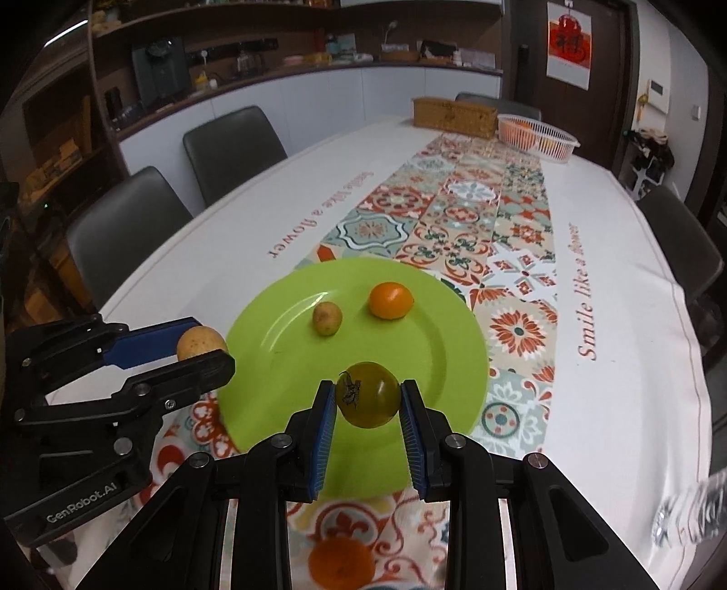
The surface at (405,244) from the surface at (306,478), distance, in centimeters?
It comes to 29.7 cm.
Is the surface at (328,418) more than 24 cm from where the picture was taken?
No.
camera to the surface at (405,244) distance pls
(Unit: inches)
I'd say 12.9 in.
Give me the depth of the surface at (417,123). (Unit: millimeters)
724 mm from the camera.
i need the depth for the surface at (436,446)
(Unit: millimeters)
Depth: 75 mm.
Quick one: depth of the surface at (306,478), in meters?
Estimated at 0.067 m.
